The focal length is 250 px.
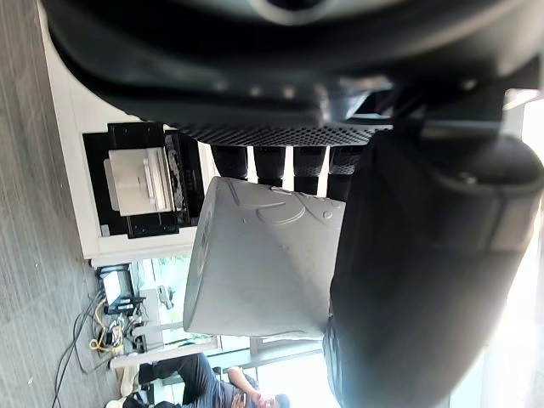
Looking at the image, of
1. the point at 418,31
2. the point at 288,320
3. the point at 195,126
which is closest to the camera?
the point at 418,31

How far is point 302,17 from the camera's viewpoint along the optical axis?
0.129ft

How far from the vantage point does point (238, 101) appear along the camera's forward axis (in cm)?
5.2

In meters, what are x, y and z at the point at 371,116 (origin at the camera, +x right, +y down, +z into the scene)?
(0.020, -0.023, 0.058)

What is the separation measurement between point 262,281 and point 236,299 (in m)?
0.01

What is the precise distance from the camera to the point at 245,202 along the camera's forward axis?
96 mm

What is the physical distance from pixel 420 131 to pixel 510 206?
2.0 cm

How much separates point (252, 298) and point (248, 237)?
0.02 metres

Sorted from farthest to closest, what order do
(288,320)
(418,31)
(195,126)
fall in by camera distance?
1. (288,320)
2. (195,126)
3. (418,31)

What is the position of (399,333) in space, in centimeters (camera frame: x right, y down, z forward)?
(2.5, 2.5, 5.4)

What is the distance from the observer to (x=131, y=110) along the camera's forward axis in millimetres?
56

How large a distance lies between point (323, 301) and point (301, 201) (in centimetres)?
3.8

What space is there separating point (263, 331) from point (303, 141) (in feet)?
0.21

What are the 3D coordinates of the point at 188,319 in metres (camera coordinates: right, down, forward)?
(-0.033, 0.036, 0.089)

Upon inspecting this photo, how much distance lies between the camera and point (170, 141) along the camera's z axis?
3.929 ft

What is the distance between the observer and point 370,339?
5.8cm

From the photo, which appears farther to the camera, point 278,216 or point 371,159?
point 278,216

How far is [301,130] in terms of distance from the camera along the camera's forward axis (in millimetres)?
72

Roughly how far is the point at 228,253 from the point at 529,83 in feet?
0.28

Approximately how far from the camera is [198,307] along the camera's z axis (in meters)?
0.09

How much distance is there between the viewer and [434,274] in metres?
0.05

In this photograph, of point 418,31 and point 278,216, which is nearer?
point 418,31

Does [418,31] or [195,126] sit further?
[195,126]
